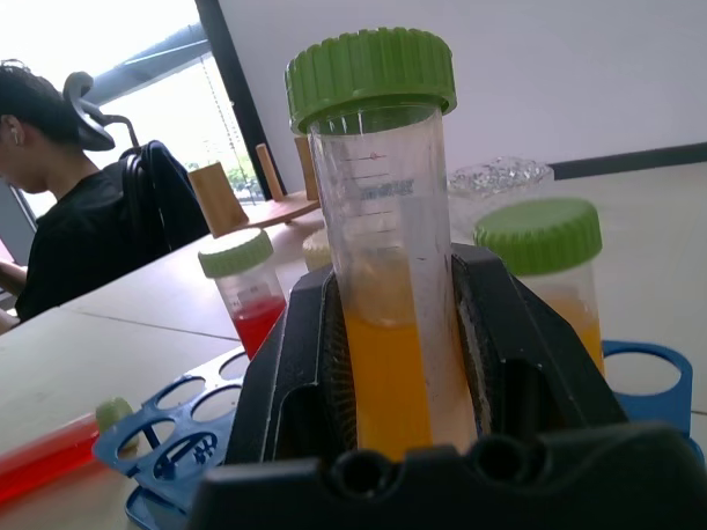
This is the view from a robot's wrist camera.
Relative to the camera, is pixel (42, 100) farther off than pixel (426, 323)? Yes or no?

Yes

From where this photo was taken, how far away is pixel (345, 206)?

0.085 metres

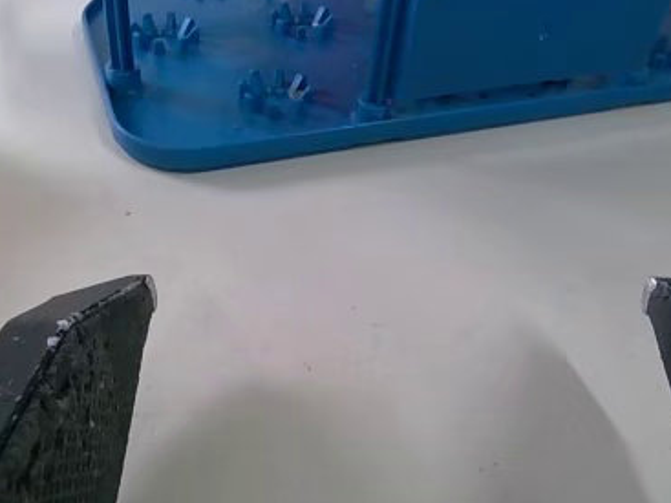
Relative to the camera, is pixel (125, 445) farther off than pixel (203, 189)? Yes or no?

No

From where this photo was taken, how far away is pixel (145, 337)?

0.104 metres

